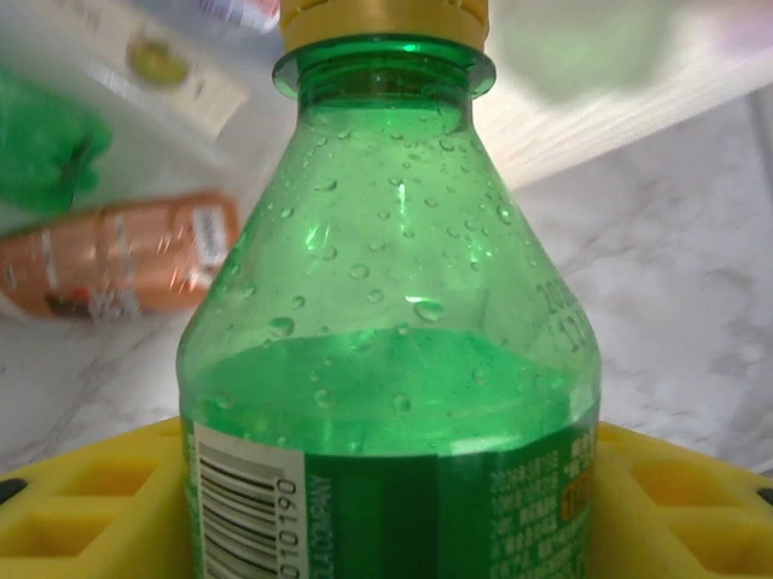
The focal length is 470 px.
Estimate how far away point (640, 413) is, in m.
0.412
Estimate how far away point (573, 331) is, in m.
0.061
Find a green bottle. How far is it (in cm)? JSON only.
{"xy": [388, 362], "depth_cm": 4.9}
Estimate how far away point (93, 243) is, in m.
0.217
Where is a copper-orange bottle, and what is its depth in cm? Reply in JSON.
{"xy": [127, 259], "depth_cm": 21.8}
